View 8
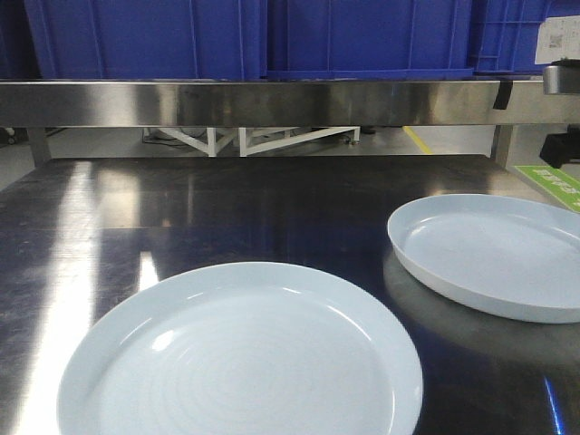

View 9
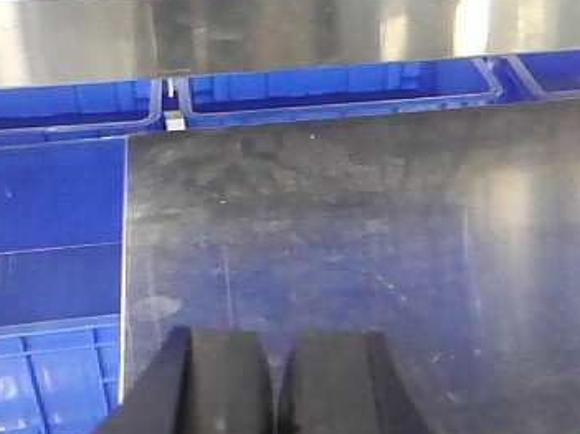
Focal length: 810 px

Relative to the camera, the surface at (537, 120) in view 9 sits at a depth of 54.9 cm.
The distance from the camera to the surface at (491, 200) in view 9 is 48.0 cm.
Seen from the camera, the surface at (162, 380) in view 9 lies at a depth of 10.2 cm.
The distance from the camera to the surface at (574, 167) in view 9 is 50.6 cm.
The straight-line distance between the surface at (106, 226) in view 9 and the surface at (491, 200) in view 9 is 64.8 cm.
